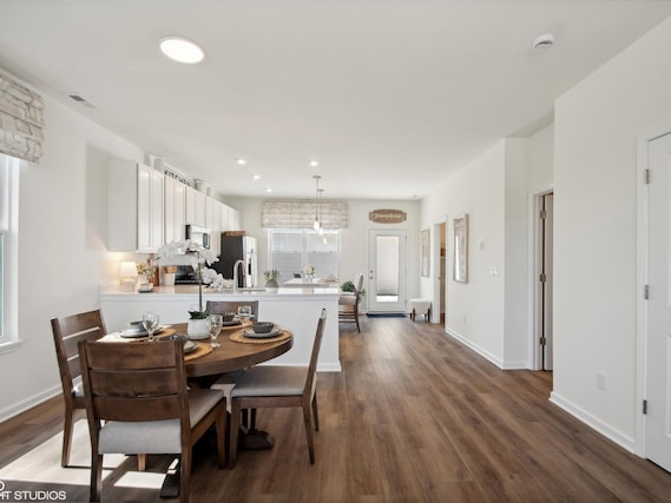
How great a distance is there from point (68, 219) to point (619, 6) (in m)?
4.32

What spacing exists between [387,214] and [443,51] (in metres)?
5.63

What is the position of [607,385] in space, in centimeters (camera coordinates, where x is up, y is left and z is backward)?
(-94, -192, -236)

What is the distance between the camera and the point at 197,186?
237 inches

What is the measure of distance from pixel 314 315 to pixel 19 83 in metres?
3.11

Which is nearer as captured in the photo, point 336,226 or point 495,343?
point 495,343

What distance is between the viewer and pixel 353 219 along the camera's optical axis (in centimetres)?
781

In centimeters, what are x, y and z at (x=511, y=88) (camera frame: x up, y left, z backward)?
(129, -140, -269)

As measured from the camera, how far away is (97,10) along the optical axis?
1944 mm

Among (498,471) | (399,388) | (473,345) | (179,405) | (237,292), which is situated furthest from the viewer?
(473,345)

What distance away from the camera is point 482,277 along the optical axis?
4433 mm

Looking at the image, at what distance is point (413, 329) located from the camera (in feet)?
19.9

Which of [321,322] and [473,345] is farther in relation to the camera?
[473,345]

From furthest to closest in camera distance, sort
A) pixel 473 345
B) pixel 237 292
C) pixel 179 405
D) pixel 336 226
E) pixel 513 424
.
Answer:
pixel 336 226, pixel 473 345, pixel 237 292, pixel 513 424, pixel 179 405

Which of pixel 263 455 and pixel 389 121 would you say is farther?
pixel 389 121

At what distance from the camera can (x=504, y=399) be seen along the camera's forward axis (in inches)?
118

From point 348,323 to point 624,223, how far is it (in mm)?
4887

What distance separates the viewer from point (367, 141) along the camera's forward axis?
13.0 feet

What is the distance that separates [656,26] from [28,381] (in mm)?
5037

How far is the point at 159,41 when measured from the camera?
7.19 ft

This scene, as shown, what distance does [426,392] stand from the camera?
3174 millimetres

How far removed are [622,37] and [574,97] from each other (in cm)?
65

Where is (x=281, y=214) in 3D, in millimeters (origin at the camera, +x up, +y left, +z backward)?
(806, 1179, -7664)
